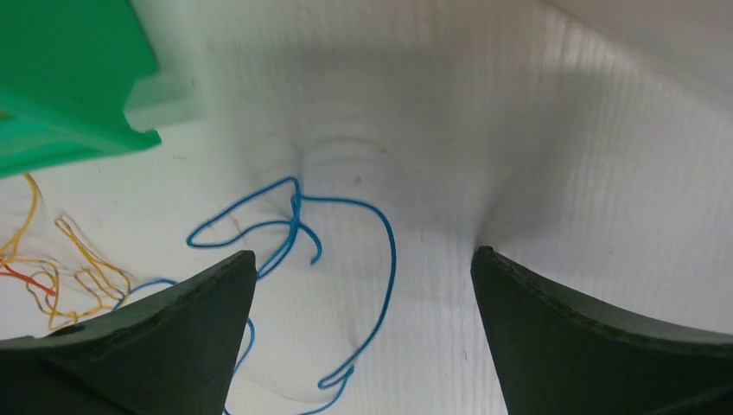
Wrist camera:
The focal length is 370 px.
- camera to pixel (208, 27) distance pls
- 0.137 m
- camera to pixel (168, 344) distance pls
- 0.083 m
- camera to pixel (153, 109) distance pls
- 0.162 m
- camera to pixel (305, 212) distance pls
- 0.166 m
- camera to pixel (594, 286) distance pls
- 0.143 m
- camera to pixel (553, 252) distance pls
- 0.141 m
